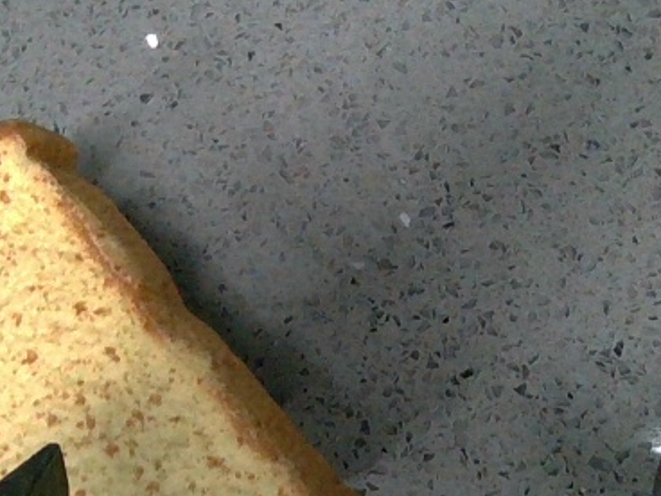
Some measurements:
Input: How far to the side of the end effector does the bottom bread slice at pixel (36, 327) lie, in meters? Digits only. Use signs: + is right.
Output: -0.062
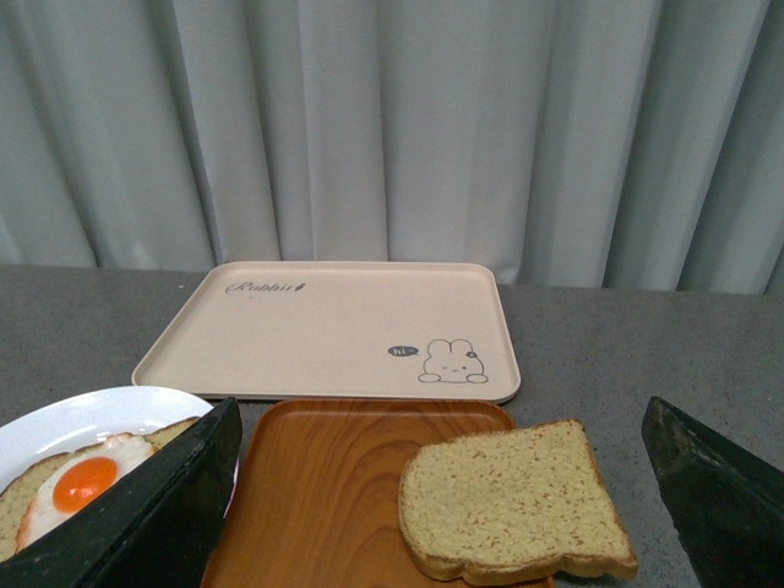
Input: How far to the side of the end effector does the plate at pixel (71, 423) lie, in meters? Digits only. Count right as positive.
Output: -0.281
